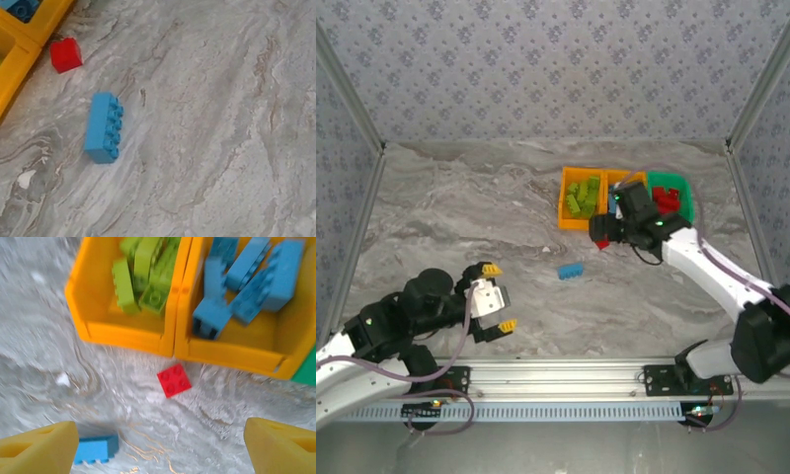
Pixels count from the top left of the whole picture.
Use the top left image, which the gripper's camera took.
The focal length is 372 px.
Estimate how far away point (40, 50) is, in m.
0.442
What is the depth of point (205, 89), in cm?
37.1
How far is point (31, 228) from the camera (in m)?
0.352
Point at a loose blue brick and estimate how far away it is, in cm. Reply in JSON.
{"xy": [104, 126], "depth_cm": 34.7}
